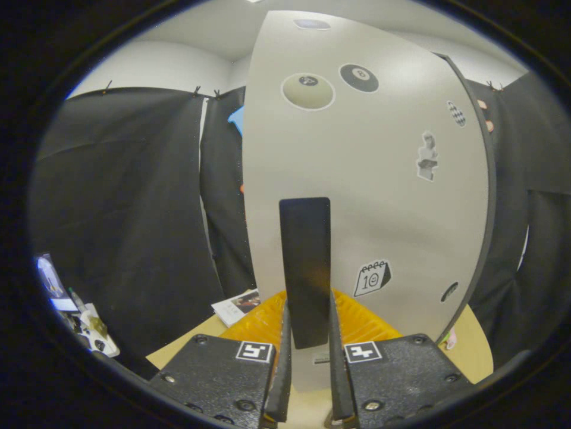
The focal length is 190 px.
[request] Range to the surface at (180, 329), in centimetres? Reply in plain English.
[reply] In camera coordinates, the surface at (180, 329) has a depth of 85.6 cm.
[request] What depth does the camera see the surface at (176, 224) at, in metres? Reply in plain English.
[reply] Relative to the camera, the surface at (176, 224) sits at a depth of 0.956 m.
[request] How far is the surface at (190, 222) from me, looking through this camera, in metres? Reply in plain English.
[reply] In camera coordinates, the surface at (190, 222) has a depth of 1.021 m.
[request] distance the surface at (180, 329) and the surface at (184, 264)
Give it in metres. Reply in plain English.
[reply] Going straight from the surface at (180, 329) to the surface at (184, 264) covers 0.521 m.
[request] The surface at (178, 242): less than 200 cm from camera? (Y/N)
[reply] Y
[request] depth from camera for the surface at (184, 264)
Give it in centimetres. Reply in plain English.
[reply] The distance between the lens and the surface at (184, 264) is 96.2 cm.
